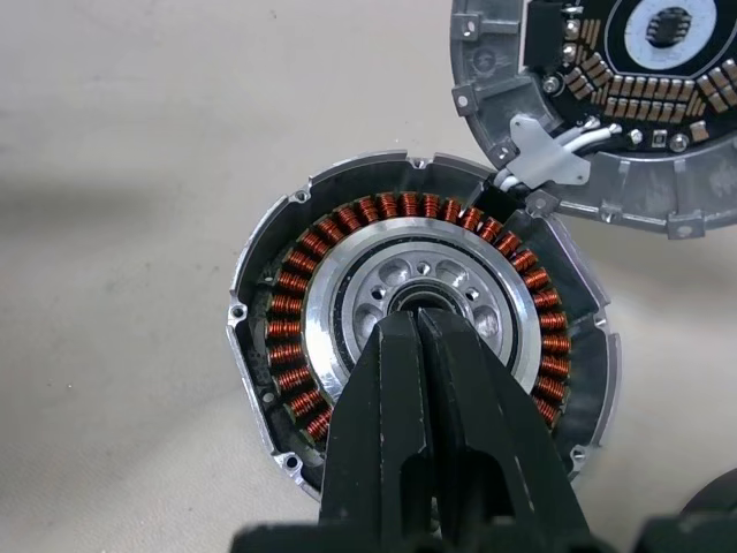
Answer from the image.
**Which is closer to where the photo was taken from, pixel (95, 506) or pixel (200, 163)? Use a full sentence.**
Looking at pixel (95, 506) and pixel (200, 163), the camera sits closer to pixel (95, 506).

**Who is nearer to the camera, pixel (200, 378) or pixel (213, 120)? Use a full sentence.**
The nearer to the camera, of pixel (200, 378) and pixel (213, 120), is pixel (200, 378).

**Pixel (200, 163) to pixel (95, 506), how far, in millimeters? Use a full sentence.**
Pixel (200, 163) and pixel (95, 506) are 102 mm apart.

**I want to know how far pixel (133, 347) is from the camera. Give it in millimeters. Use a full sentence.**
Judging by eye, pixel (133, 347) is 122 mm from the camera.

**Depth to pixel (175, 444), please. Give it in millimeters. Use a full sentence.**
In camera coordinates, pixel (175, 444) has a depth of 113 mm.

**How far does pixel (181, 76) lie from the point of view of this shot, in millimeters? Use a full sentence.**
In camera coordinates, pixel (181, 76) has a depth of 164 mm.

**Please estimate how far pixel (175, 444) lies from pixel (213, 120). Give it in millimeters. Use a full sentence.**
The distance of pixel (175, 444) from pixel (213, 120) is about 106 mm.

